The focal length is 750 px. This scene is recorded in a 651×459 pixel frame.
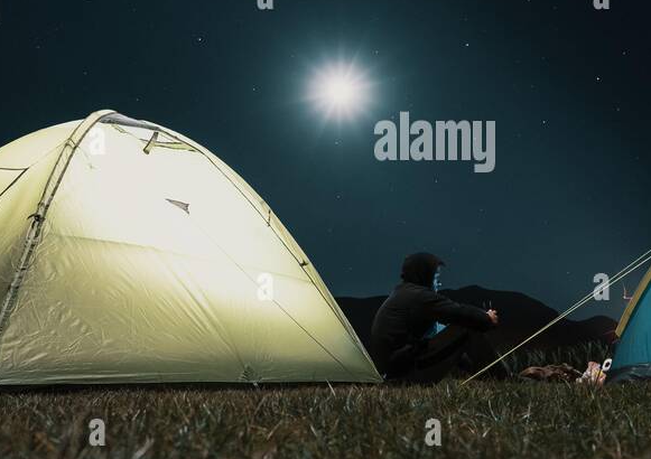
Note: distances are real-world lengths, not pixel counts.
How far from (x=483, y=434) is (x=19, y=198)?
525 centimetres

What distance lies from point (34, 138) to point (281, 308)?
2.88 m

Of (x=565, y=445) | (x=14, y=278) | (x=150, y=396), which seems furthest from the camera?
(x=14, y=278)

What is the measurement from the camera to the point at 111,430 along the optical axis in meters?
2.97

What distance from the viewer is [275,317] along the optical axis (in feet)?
23.2

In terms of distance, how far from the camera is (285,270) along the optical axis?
7592mm

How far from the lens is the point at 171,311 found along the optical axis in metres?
6.52

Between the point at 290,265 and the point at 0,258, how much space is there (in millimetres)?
2575

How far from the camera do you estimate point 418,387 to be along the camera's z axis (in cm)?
593

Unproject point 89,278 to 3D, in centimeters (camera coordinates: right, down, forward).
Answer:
(-184, 38, 638)

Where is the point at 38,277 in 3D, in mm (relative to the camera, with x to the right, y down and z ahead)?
(-2162, 355, 6208)

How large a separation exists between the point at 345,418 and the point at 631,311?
16.6 feet

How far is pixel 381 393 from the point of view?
4.90 meters

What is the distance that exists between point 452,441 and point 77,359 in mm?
4067

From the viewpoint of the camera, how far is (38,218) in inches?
256

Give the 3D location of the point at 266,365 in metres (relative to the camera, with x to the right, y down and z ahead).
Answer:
(-0.48, 1.16, 6.68)

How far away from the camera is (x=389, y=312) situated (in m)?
8.07

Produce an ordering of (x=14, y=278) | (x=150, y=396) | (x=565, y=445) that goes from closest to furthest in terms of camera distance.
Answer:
(x=565, y=445) < (x=150, y=396) < (x=14, y=278)

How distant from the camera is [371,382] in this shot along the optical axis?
291 inches

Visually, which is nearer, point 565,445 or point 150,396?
point 565,445

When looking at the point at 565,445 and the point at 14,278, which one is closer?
the point at 565,445

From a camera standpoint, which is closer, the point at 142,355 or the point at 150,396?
the point at 150,396

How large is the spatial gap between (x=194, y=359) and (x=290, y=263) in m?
1.72
